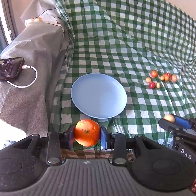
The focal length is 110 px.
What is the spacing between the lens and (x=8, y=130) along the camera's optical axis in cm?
17.9

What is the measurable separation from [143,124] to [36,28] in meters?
0.562

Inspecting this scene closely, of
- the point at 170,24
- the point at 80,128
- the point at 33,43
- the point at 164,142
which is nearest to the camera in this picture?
the point at 80,128

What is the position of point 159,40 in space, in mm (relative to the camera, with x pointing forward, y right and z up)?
(642, 448, 412)

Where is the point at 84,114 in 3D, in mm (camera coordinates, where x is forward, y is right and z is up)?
(350, -43, -51)

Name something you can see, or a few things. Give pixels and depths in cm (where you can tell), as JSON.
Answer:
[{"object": "green checked cloth", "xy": [121, 52], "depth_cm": 59.2}, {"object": "phone", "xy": [0, 70], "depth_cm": 19.5}, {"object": "white cable", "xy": [36, 75]}, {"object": "blue plate", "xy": [98, 96], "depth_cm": 39.7}, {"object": "grey-covered armrest", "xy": [36, 100], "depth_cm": 24.3}, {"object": "fruit", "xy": [169, 118], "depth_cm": 17.9}]

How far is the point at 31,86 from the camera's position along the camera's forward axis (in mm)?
234

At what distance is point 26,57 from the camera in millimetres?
260

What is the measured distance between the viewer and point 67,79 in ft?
1.408

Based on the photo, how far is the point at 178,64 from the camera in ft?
2.112

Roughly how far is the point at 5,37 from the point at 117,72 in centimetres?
80.0

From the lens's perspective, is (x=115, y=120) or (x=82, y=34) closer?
(x=115, y=120)

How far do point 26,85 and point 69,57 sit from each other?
0.302 m

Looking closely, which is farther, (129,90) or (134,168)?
(129,90)

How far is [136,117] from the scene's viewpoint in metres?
0.378

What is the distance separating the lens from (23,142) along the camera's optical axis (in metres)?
0.070

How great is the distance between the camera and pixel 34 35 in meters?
0.329

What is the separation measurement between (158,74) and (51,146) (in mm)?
632
